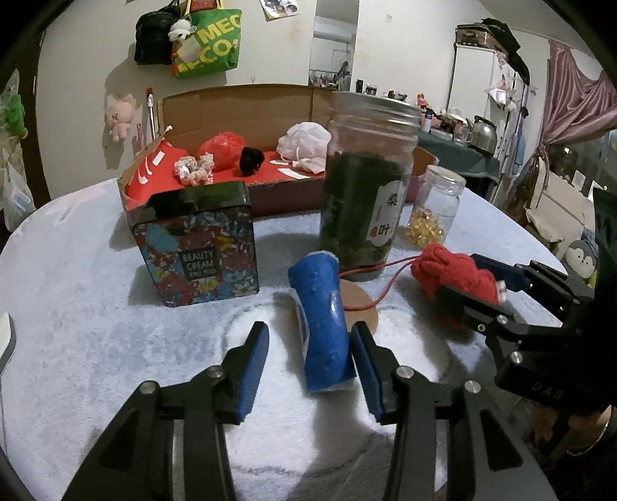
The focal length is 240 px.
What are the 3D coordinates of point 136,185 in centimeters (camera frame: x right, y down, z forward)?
(-17.8, -8.5, 18.6)

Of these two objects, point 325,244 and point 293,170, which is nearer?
point 325,244

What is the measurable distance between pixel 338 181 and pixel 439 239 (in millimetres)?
131

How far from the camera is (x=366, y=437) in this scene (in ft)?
0.294

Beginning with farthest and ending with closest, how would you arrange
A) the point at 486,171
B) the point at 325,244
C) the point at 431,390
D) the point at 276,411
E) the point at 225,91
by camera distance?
the point at 486,171
the point at 225,91
the point at 325,244
the point at 276,411
the point at 431,390

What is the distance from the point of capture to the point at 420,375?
7.1 cm

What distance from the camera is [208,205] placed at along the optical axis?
113mm

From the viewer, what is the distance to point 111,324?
0.382 feet

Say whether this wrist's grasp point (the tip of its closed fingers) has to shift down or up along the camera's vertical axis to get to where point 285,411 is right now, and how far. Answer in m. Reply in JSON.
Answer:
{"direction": "down", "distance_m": 0.035}

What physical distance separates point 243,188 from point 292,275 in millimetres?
59

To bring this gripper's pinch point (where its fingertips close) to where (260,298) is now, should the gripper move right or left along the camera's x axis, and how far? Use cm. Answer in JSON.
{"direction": "left", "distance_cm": 3.1}

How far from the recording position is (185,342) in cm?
12.0

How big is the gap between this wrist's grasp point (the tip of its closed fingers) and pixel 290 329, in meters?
0.012

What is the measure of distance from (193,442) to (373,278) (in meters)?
0.156

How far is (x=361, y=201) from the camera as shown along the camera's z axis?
13.3 centimetres

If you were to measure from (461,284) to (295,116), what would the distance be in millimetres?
415

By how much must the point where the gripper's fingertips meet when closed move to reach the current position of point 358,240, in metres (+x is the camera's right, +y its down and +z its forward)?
(0.032, -0.052, 0.019)

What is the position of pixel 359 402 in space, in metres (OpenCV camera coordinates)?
(0.026, 0.068, 0.103)

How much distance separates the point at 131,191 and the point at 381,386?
0.235 metres

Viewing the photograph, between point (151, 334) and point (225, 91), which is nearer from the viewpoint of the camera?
point (151, 334)

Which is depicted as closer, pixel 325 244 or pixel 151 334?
pixel 151 334

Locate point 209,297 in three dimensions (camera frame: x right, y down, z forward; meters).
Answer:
(-0.065, 0.020, 0.144)

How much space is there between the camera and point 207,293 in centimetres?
14.2

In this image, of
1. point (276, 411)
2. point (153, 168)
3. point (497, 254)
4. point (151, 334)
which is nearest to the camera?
point (276, 411)

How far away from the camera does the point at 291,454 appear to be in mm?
82

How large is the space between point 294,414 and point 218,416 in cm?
5.1

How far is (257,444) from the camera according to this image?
0.275ft
